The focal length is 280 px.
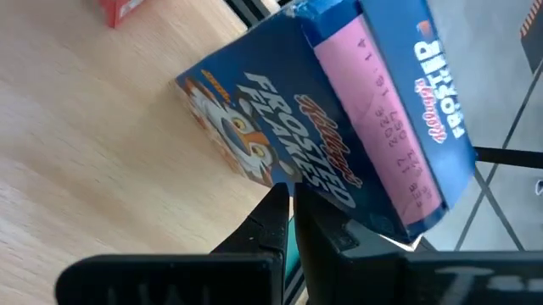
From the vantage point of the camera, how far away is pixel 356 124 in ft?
0.21

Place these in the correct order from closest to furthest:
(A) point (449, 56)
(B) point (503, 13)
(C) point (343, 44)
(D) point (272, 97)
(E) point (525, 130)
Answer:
(C) point (343, 44), (D) point (272, 97), (A) point (449, 56), (B) point (503, 13), (E) point (525, 130)

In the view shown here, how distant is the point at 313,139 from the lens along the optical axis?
0.258ft

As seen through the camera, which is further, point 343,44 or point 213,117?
point 213,117

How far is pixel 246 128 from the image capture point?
11.2 centimetres

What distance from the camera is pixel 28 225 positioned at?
0.432 feet

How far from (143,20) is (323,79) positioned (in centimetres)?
12.9

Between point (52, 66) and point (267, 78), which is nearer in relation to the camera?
point (267, 78)

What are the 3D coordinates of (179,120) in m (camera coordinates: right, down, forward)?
(-0.052, -0.018, 0.161)

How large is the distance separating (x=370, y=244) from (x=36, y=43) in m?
0.16

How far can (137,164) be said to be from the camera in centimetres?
15.2

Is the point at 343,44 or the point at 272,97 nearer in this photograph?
the point at 343,44

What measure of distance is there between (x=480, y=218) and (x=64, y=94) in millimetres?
2769

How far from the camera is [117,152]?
14.7cm

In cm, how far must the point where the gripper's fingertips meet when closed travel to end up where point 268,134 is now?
2.9

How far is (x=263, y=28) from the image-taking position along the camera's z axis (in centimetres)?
6.5

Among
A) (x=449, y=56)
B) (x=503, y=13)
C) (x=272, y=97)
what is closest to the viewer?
(x=272, y=97)

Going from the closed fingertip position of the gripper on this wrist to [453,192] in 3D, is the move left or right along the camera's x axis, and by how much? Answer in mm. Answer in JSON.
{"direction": "right", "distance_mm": 38}

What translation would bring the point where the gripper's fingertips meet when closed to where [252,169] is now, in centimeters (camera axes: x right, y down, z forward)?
(-1.9, -0.9, 3.4)

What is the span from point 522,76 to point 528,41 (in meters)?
0.29

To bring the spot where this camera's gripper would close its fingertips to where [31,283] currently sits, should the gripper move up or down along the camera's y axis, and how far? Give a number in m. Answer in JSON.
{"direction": "down", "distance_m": 0.047}

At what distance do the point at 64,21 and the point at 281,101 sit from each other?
0.12 metres

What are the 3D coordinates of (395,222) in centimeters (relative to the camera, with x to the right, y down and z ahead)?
(3.5, 2.0, 7.5)

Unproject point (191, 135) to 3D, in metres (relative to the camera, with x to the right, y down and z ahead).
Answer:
(-0.046, -0.009, 0.165)

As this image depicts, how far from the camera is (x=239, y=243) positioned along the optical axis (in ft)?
0.20

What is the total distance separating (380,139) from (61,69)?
5.80 inches

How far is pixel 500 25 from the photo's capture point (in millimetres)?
2054
